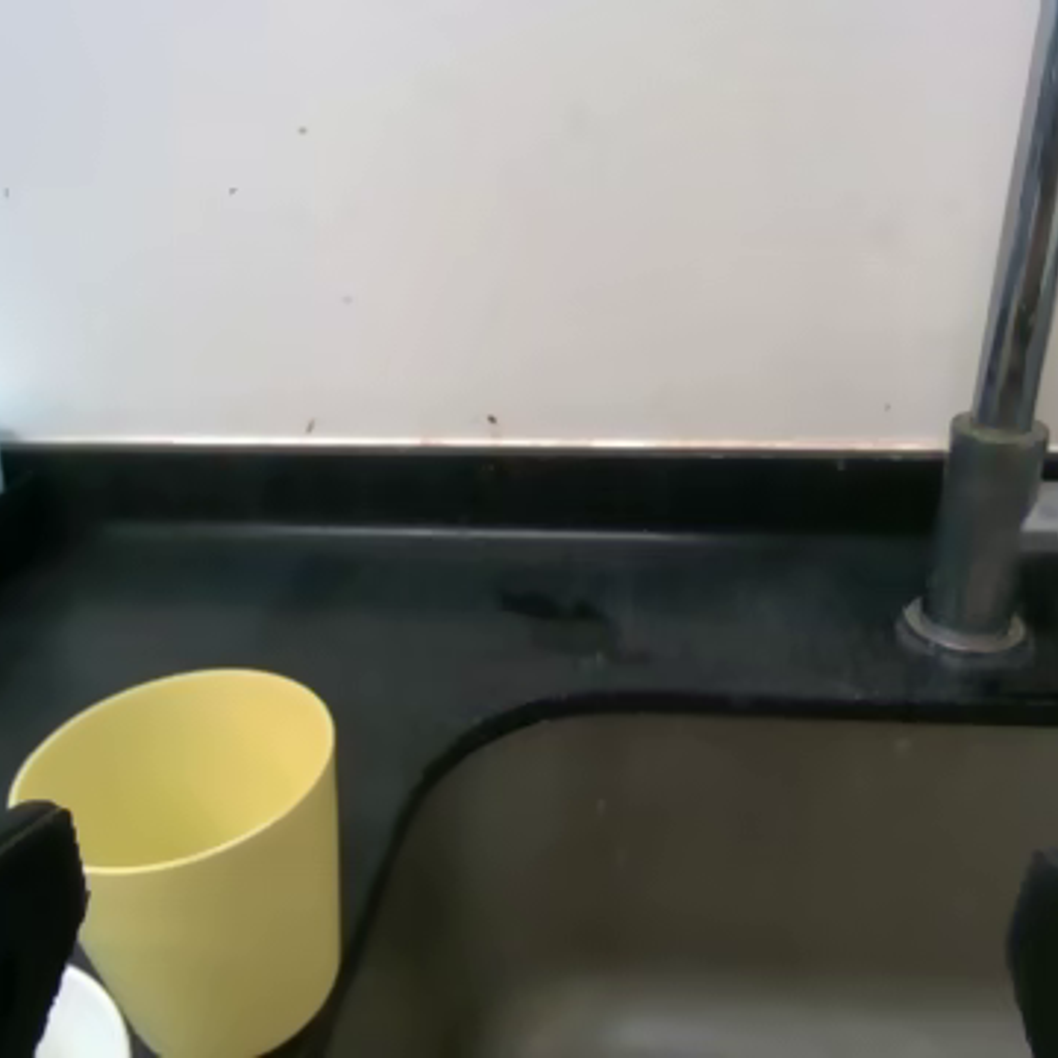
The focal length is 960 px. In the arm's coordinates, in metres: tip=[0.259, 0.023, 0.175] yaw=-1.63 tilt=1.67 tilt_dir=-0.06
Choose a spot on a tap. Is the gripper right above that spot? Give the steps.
Tap: at (1021, 351)
Going straight down, the gripper lands: below the image
Error right in the image: about 0.167 m
Error up in the image: about 0.321 m
Image right, in the arm's axes = (cos(yaw), sin(yaw)) = (cos(-1.63), sin(-1.63)) = (-0.059, -0.998)
Image up, in the arm's axes = (-sin(yaw), cos(yaw)) = (0.998, -0.059)
Move = error right * image right + error up * image up = 0.167 * (-0.059, -0.998) + 0.321 * (0.998, -0.059) = (0.311, -0.186) m
Goal = tip + move = (0.259, 0.023) + (0.311, -0.186) = (0.570, -0.163) m
Length of the move = sqrt(0.311^2 + (-0.186)^2) = 0.362 m
Lined up (within 0.02 m)? 0.362 >= 0.02, so no
